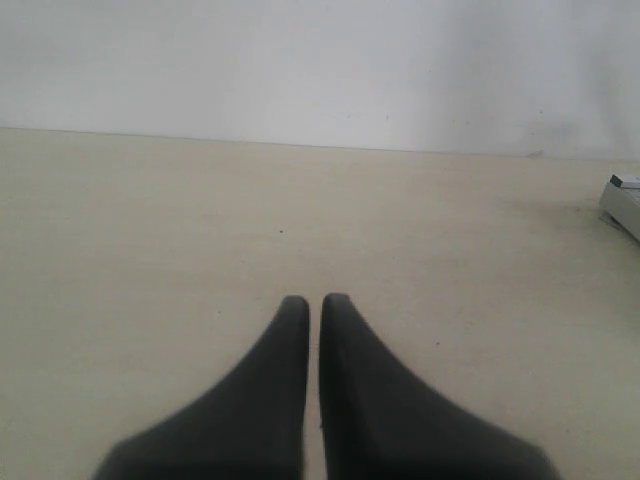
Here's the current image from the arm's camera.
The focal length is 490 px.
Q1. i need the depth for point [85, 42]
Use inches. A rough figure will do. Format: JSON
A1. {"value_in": 24}

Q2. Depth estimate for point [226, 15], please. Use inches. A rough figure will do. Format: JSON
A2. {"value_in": 23}

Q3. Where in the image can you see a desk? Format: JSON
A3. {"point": [149, 251]}

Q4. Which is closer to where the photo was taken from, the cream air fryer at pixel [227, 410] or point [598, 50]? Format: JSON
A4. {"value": null}

